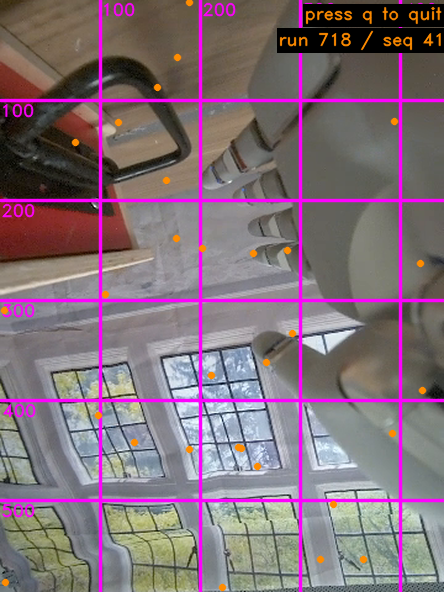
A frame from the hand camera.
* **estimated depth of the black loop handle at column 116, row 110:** 18.5 cm
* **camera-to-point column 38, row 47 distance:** 12.0 cm
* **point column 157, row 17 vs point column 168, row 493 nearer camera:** Point column 157, row 17
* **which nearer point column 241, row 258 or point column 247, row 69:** Point column 247, row 69
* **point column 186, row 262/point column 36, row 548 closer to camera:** Point column 186, row 262
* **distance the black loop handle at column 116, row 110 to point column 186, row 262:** 32.2 cm
